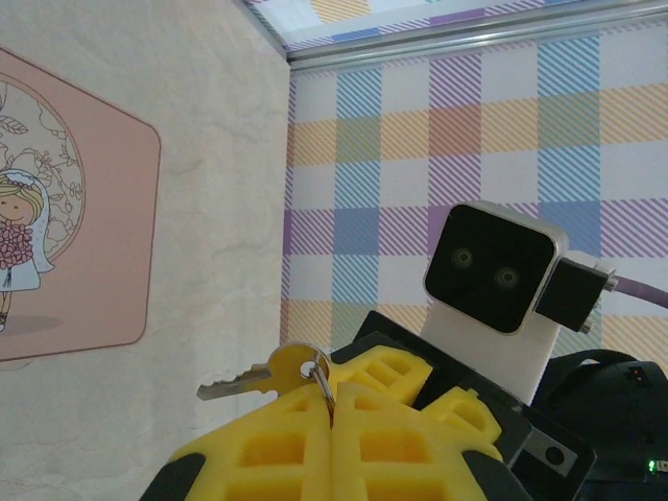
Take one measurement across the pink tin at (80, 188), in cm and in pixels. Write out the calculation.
Physical size: about 17.4 cm
Edge pixels: (80, 90), (80, 350)
Apparent size = 350 - 90 = 260 px
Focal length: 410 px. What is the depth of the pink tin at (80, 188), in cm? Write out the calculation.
Distance = focal length * physical size / apparent size = 410 * 17.4 / 260 = 27.4 cm
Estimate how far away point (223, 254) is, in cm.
57.6
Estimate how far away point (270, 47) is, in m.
0.696
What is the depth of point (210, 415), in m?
0.546
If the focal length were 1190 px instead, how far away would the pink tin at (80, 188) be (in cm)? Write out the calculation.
Distance = focal length * physical size / apparent size = 1190 * 17.4 / 260 = 79.6 cm
